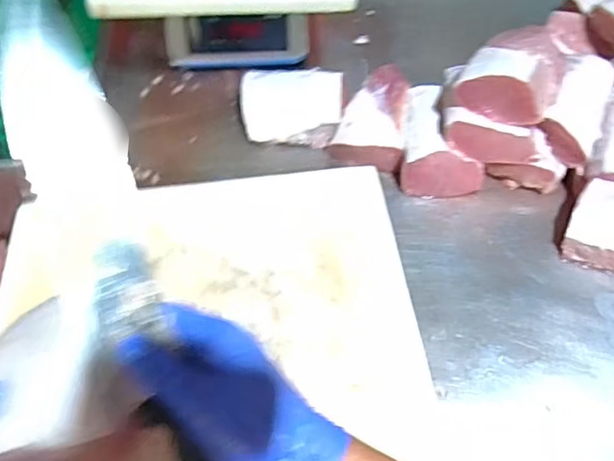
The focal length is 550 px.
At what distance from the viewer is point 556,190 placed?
822mm

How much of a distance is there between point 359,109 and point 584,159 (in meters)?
0.324

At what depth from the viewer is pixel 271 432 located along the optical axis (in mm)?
287

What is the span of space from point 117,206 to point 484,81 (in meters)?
0.486

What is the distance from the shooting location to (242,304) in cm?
51.5

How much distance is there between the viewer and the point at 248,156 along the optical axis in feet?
2.819

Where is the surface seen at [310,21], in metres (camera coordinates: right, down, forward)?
(0.007, -0.369, 0.980)

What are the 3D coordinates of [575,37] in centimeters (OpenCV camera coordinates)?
(43.1, -30.9, 89.1)

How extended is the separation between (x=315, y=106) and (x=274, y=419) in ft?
2.086

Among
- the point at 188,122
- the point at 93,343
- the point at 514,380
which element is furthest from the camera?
the point at 188,122

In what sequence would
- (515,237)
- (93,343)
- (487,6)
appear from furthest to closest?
(487,6) → (515,237) → (93,343)

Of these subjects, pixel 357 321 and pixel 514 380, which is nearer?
pixel 357 321

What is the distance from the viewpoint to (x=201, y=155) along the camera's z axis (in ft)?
2.800

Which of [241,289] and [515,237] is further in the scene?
[515,237]

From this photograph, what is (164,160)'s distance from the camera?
2.759 ft

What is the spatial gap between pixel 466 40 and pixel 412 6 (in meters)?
0.147

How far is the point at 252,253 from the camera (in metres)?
0.554

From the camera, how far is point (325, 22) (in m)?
1.006

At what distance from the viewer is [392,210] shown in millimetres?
809

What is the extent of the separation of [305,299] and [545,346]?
0.346 metres

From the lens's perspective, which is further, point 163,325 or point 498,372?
point 498,372

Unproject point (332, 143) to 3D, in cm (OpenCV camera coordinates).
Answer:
(3.7, -13.0, 82.6)

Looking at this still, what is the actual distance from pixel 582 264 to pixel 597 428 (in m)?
0.220
